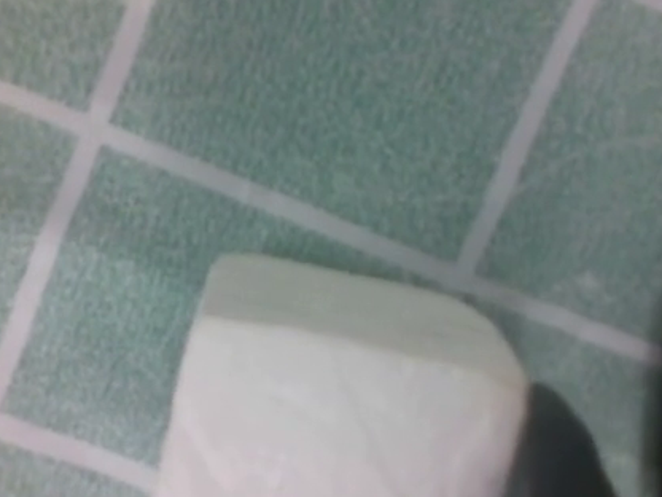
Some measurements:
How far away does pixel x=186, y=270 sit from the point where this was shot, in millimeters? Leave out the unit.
151
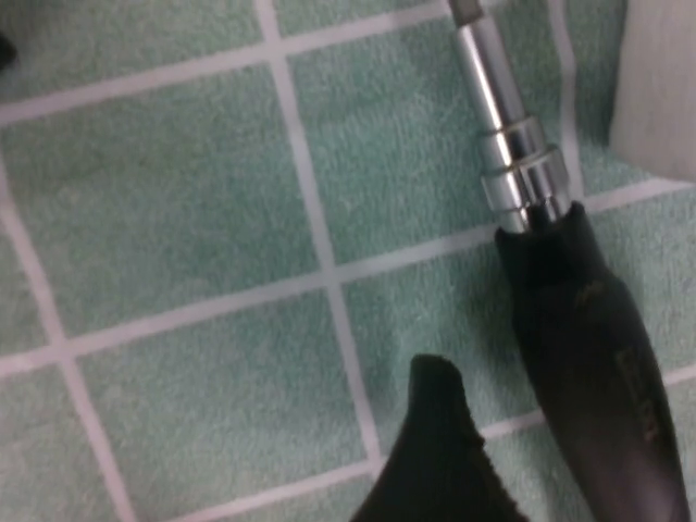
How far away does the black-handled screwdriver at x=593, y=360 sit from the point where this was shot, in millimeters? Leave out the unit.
114
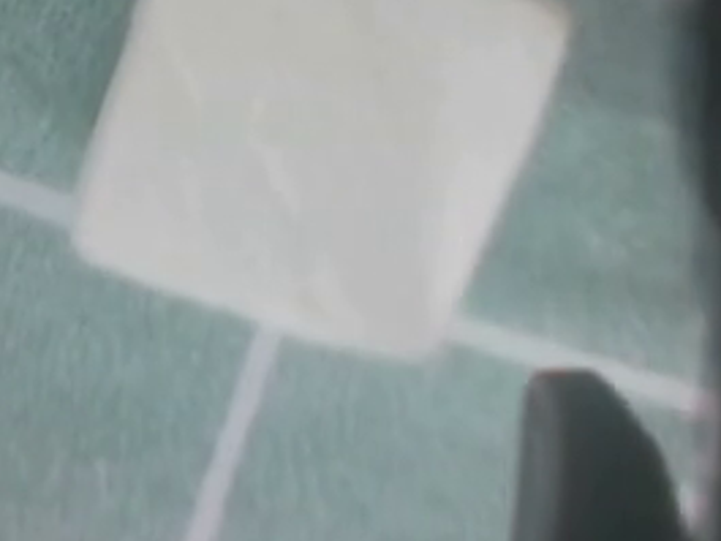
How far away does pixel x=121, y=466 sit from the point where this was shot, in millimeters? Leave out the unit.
222
